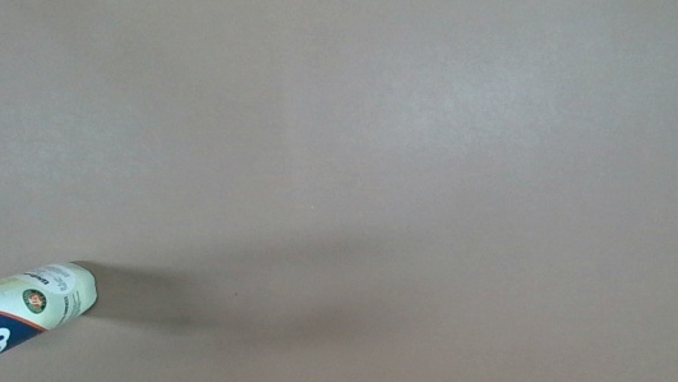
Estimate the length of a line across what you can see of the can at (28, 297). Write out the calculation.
True size ≈ 6.8 cm
Endpoints: (18, 274), (44, 331)
Size in pixels = √((44 − 18)² + (331 − 274)²) = 63 px
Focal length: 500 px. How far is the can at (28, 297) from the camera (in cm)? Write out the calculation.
Depth = focal length × true size / size in pixels = 500 × 6.8 / 63 = 54.0 cm
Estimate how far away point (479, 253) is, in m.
0.640
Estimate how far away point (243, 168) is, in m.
0.617
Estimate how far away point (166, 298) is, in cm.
64.8
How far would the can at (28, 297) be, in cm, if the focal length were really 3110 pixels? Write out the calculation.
Depth = focal length × true size / size in pixels = 3110 × 6.8 / 63 = 335.7 cm
